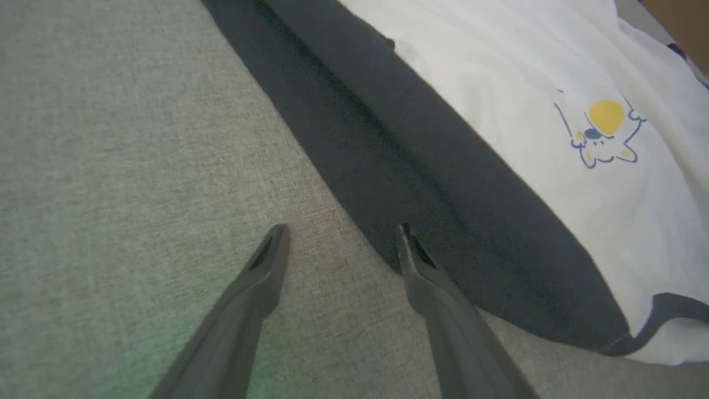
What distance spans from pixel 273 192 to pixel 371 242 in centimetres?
4.5

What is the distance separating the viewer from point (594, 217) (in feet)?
0.470

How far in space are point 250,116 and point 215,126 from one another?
0.015 metres

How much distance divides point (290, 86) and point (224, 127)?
36mm

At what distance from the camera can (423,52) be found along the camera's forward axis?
159 millimetres

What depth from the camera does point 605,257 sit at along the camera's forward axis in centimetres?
13.9

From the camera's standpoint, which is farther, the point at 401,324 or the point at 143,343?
the point at 401,324

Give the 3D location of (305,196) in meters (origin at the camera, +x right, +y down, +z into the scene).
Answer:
(-0.019, 0.001, 0.113)

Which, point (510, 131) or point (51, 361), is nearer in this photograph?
point (51, 361)

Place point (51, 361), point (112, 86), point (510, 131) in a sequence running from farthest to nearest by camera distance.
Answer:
1. point (510, 131)
2. point (112, 86)
3. point (51, 361)

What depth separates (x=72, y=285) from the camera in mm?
86

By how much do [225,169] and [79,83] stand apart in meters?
0.077

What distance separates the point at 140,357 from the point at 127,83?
0.110m

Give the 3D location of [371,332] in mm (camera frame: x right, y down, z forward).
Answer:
(7, 52, 101)

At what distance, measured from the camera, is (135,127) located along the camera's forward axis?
109 millimetres

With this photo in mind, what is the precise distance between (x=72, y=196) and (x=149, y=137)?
0.110ft

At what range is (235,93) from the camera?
0.125m

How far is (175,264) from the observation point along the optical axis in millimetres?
94

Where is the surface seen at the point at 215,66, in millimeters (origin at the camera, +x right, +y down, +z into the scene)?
(-65, -60, 129)

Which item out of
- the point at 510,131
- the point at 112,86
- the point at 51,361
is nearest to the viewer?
the point at 51,361

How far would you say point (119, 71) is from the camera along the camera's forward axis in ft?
0.389

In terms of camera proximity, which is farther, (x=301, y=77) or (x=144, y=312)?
(x=301, y=77)

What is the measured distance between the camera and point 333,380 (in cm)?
9.3
